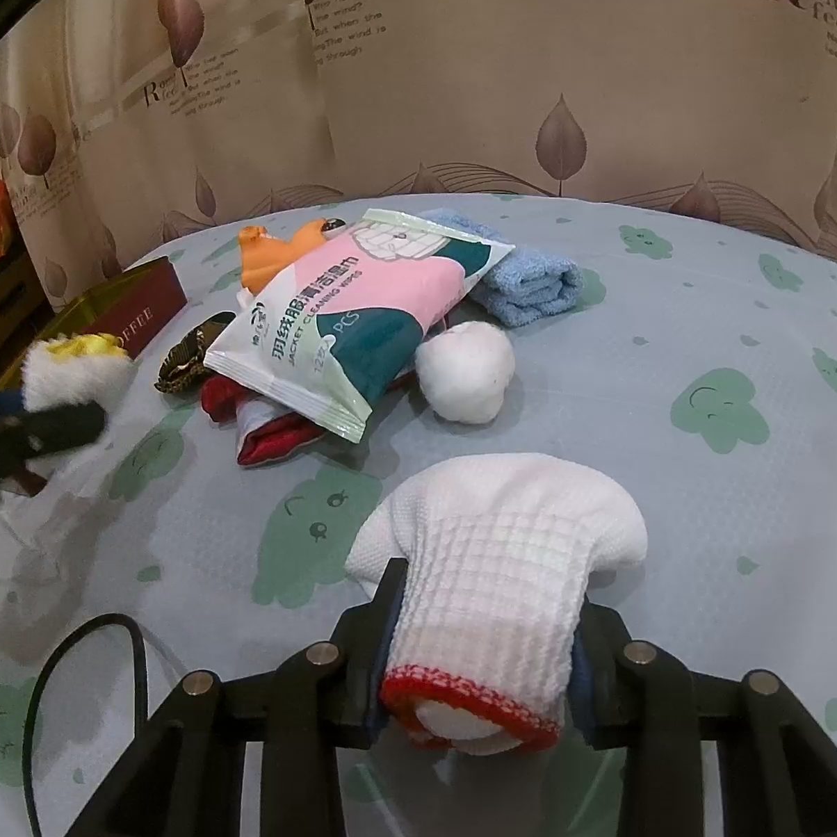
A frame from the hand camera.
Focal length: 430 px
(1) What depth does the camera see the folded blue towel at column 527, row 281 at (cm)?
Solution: 20.2 cm
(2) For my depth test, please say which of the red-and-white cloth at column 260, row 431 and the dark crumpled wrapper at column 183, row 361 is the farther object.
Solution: The dark crumpled wrapper
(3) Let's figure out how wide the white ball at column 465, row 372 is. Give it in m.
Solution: 0.038 m
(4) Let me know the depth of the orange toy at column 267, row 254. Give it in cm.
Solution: 20.1 cm
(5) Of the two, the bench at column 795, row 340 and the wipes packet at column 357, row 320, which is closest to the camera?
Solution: The wipes packet
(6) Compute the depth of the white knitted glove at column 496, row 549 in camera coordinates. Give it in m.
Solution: 0.093 m
